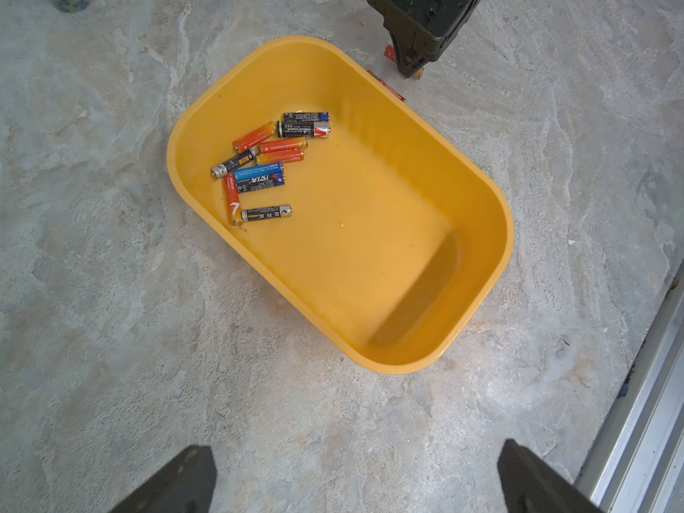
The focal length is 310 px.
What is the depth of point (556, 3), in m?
0.371
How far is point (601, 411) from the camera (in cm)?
27.6
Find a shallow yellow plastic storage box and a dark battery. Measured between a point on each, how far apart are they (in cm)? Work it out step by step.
Shallow yellow plastic storage box: at (388, 254), depth ≈ 28.2 cm
Dark battery: at (316, 130), depth ≈ 29.1 cm
Difference across the image ≈ 12.7 cm
Depth difference = 29.1 - 28.2 = 0.9 cm
Straight-line distance = √(difference across the image² + depth difference²) = √(12.7² + 0.9²) = 12.7 cm
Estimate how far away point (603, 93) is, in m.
0.350
